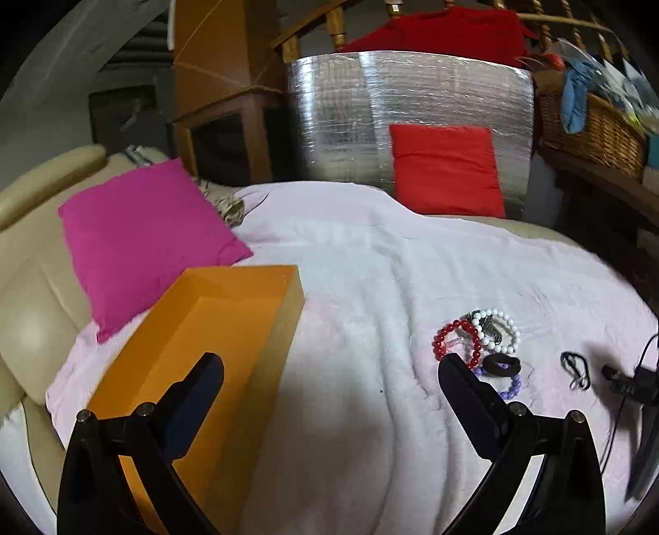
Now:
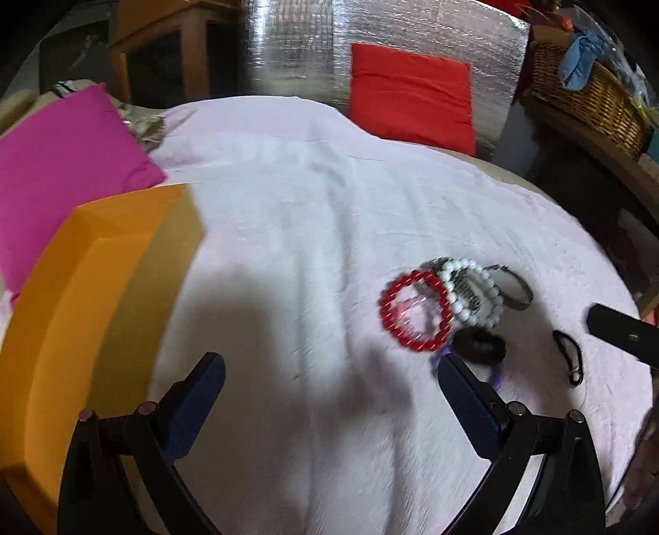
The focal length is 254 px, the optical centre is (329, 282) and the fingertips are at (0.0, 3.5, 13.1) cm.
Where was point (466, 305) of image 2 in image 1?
[492, 339]
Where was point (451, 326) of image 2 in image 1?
[481, 354]
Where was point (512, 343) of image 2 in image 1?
[528, 363]
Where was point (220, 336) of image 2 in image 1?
[329, 372]
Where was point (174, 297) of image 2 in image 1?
[289, 346]
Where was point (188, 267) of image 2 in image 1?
[296, 325]
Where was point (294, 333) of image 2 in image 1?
[379, 366]
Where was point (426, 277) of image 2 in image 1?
[462, 324]
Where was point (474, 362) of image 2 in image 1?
[497, 376]
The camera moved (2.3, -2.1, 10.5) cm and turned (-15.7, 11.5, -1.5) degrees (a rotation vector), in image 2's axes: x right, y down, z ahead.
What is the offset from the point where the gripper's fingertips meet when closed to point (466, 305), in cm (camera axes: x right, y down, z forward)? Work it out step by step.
Match in image 1: (492, 339)
Lens distortion: too large to triangulate
Estimated depth ≈ 18.9 cm
Right of the camera ≈ 11.5 cm
Down from the camera ≈ 1.9 cm
From the fingertips = (right, down, depth) - fingertips = (11.5, 1.9, 18.9) - (0.0, 3.5, 13.1) = (11.5, -1.6, 5.8) cm
Between the fingers? no
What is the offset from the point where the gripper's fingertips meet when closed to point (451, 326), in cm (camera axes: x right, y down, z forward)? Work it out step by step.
Match in image 1: (481, 354)
Lens distortion: too large to triangulate
Estimated depth ≈ 18.4 cm
Right of the camera ≈ 9.7 cm
Down from the camera ≈ 3.5 cm
From the fingertips = (right, down, depth) - fingertips = (9.7, 3.5, 18.4) - (0.0, 3.5, 13.1) = (9.7, 0.0, 5.3) cm
Between the fingers? no
